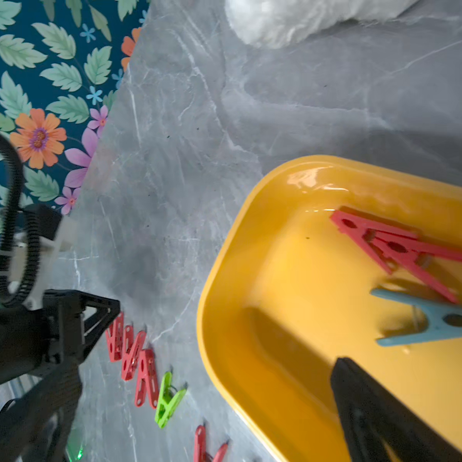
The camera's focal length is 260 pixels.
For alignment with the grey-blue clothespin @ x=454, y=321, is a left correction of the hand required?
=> no
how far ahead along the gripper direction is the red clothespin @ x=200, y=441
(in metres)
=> 0.066 metres
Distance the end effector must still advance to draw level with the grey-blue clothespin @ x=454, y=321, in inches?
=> 2.1 inches
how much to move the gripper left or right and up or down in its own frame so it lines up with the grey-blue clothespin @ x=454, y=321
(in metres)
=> right by 0.152 metres, down by 0.030 metres
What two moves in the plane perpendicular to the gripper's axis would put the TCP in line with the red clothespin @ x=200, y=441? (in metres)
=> left by 0.001 metres, down by 0.183 metres
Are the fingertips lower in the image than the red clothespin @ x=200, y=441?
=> no
